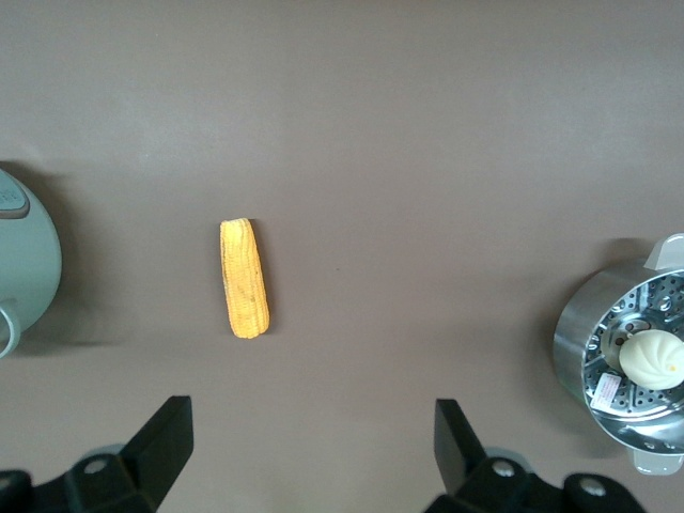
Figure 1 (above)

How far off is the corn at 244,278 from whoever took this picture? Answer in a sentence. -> The corn at 244,278 lies at roughly 52.2 centimetres from the camera.
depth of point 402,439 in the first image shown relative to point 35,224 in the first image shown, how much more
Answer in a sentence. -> The offset in depth of point 402,439 in the first image shown relative to point 35,224 in the first image shown is 10.3 centimetres.
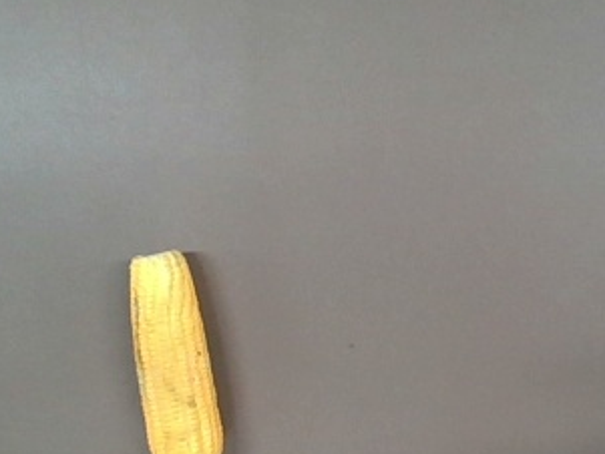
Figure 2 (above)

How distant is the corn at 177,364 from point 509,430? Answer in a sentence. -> The Euclidean distance from point 509,430 to the corn at 177,364 measures 24.0 centimetres.
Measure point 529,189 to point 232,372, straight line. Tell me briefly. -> The straight-line distance between point 529,189 and point 232,372 is 24.8 centimetres.
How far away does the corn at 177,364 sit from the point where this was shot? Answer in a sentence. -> In this image, the depth of the corn at 177,364 is roughly 52.4 centimetres.
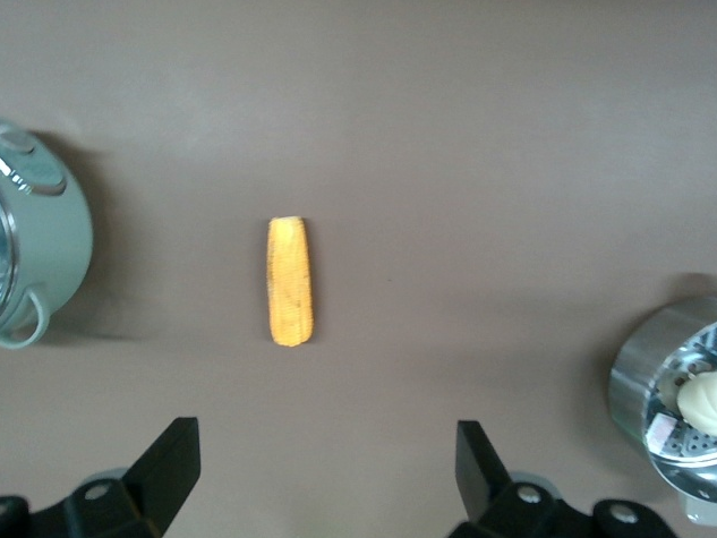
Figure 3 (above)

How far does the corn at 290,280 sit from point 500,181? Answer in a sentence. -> The actual distance between point 500,181 and the corn at 290,280 is close to 27.5 centimetres.
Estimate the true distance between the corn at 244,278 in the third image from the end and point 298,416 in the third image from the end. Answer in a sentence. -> As the crow flies, the corn at 244,278 in the third image from the end to point 298,416 in the third image from the end is 22.6 centimetres.
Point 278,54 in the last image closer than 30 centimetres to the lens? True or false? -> false
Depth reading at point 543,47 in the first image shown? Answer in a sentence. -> Point 543,47 in the first image shown has a depth from the camera of 50.3 centimetres.
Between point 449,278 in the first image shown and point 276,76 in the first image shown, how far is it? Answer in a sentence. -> In the real scene, point 276,76 in the first image shown and point 449,278 in the first image shown are separated by 34.4 centimetres, point to point.
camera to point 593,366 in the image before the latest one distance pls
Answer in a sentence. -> From the lens, point 593,366 in the image before the latest one is about 53.3 centimetres away.
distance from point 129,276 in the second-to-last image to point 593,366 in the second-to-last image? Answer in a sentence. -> Point 129,276 in the second-to-last image and point 593,366 in the second-to-last image are 33.8 centimetres apart.
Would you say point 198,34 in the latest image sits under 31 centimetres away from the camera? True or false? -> false
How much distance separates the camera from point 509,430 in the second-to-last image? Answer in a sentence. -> The picture puts point 509,430 in the second-to-last image at a depth of 54.2 centimetres.
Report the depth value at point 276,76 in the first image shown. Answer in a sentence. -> Point 276,76 in the first image shown appears at a camera distance of 51.6 centimetres.
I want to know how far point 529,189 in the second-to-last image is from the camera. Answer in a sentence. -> Looking through the camera, point 529,189 in the second-to-last image is about 53.3 centimetres away.
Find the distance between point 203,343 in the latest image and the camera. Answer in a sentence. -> The camera sees point 203,343 in the latest image at a depth of 57.3 centimetres.
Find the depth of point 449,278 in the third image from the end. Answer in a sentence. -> The picture puts point 449,278 in the third image from the end at a depth of 55.7 centimetres.
